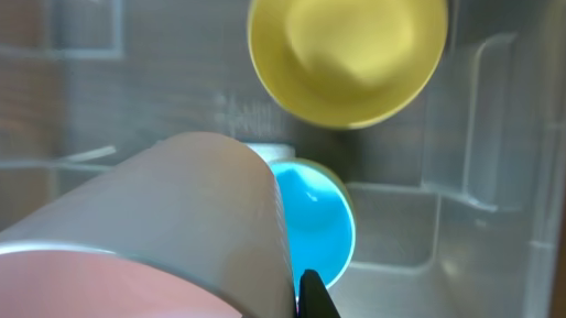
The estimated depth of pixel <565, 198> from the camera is 26.3 centimeters.
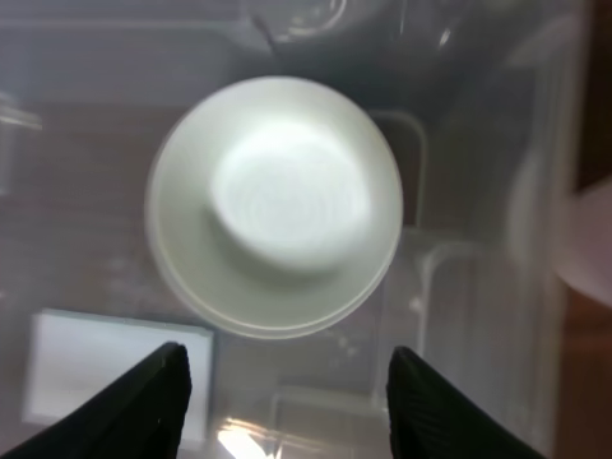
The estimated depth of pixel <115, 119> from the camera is 26.7 centimeters.
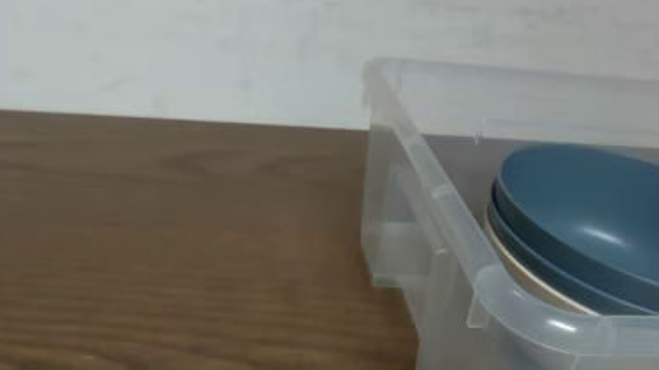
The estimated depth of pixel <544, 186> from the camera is 38.9 centimeters.
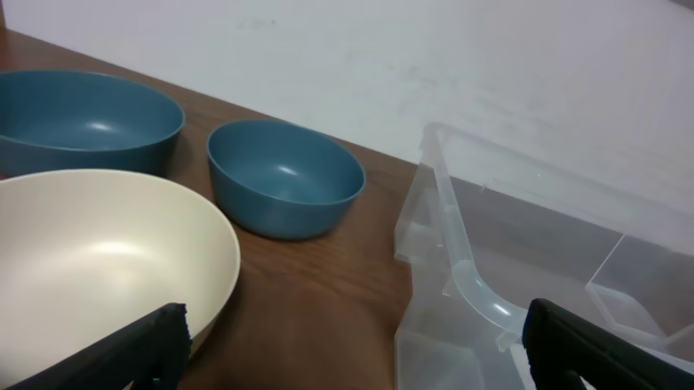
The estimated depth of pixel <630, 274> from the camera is 44.0 centimeters.
